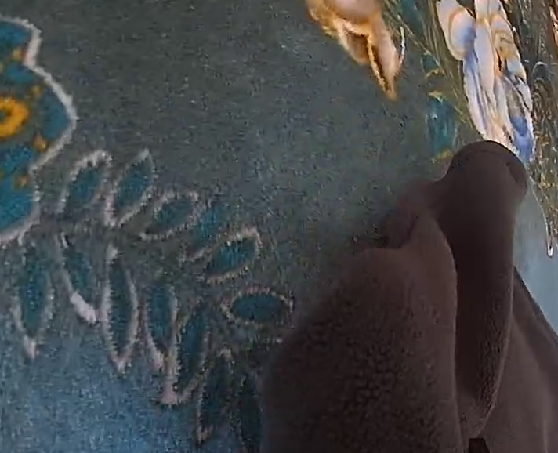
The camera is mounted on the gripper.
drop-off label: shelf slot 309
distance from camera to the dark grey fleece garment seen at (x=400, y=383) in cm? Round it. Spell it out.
eight centimetres
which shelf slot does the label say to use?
the label says shelf slot 309.
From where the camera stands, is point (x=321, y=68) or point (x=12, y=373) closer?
point (x=12, y=373)
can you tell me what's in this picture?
a dark, fuzzy piece of bunched-up fabric is lying on a bluish surface decorated with flowers and leaves.
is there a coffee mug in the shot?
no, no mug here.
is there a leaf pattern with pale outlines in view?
yes, there's a spray of leaves with pale outlines on the left.
